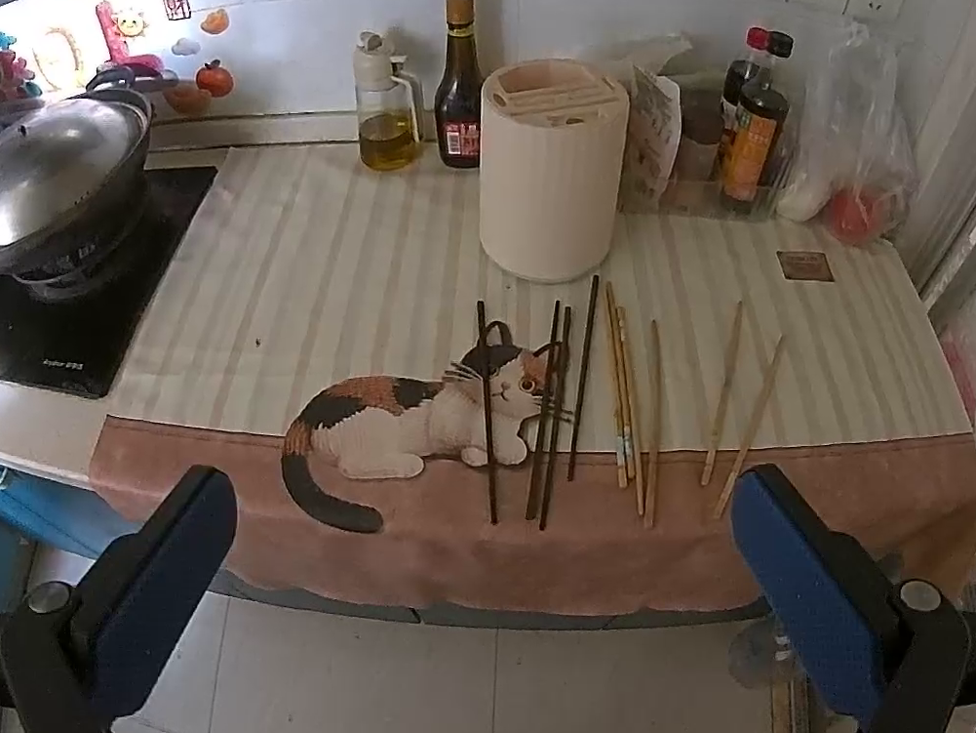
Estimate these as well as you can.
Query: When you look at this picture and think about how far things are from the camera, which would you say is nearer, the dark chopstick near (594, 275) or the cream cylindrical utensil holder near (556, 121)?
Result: The cream cylindrical utensil holder
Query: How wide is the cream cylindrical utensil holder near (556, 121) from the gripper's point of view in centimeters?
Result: 13.6 cm
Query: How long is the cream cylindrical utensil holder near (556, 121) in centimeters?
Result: 23.7 cm
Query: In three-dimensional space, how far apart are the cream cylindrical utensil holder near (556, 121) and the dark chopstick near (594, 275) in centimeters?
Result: 19.8 cm
